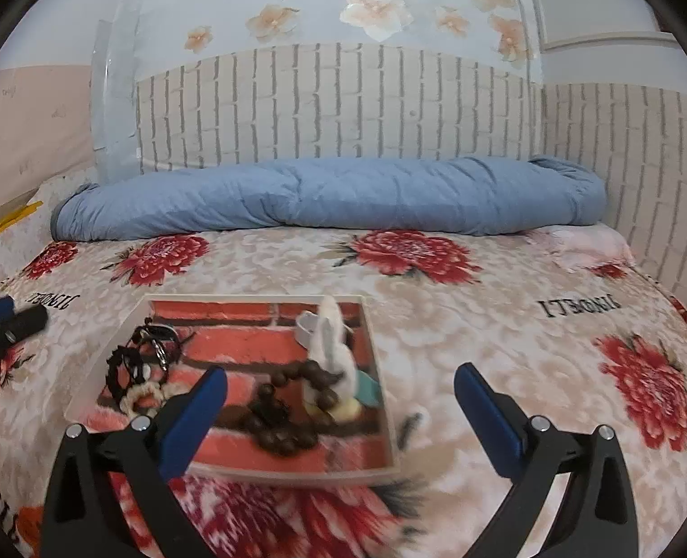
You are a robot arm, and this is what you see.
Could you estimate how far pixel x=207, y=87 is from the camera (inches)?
About 32 in from the camera.

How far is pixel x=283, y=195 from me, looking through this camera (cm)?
That's 65 cm.

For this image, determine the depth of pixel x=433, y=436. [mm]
219 mm.

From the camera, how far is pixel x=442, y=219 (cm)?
Approximately 65 cm.

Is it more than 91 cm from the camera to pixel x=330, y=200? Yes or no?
no

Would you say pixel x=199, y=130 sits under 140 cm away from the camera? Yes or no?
yes

